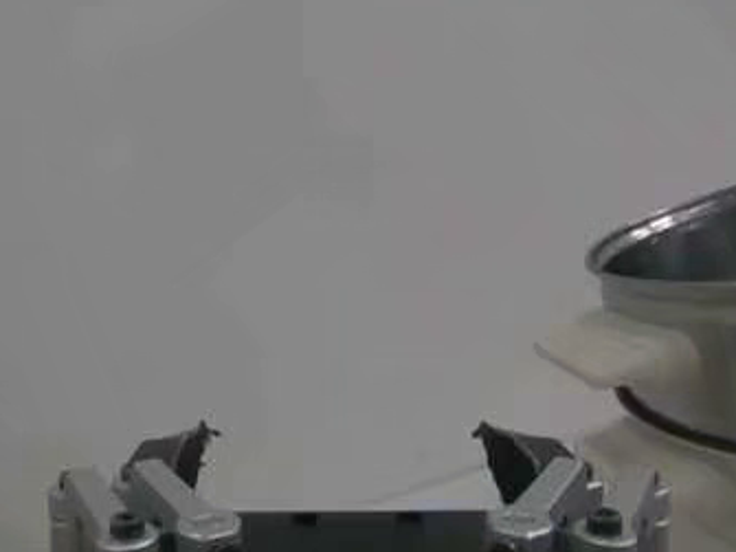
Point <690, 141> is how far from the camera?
68.7cm.
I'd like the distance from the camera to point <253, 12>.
61.5cm.
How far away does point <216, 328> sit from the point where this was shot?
65.3cm.
